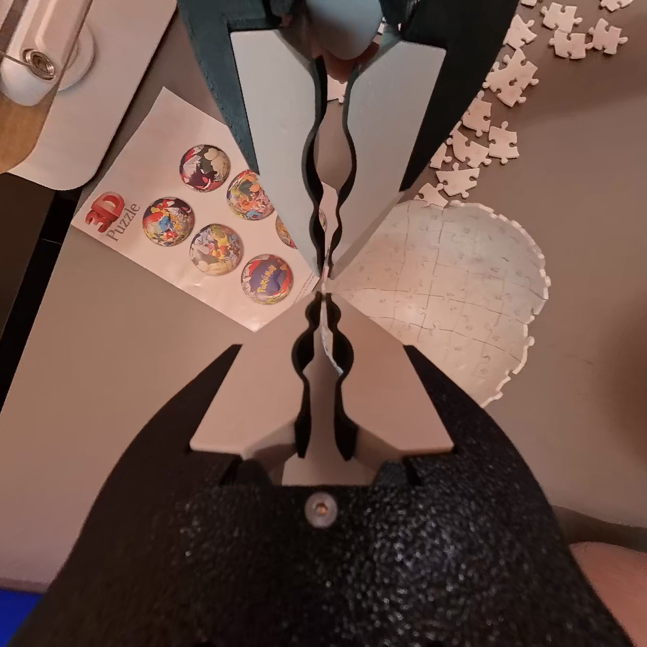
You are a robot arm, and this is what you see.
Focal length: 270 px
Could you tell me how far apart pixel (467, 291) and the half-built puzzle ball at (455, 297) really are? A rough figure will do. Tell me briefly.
About 1 cm.
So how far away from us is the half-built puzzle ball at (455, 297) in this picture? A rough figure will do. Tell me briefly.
Estimated at 21 cm.
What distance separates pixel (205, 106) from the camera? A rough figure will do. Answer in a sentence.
I'd say 25 cm.
